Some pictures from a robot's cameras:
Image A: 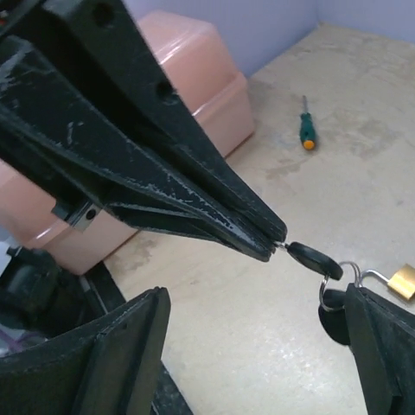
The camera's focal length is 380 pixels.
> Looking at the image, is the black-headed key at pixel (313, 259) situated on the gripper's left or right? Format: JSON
{"value": "right"}
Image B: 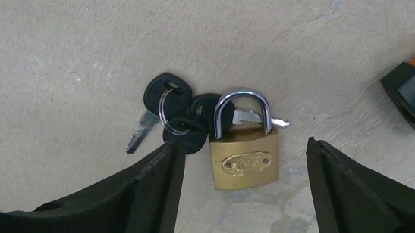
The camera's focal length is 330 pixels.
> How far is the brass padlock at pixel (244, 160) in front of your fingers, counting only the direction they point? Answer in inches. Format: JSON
{"value_in": 0.3}
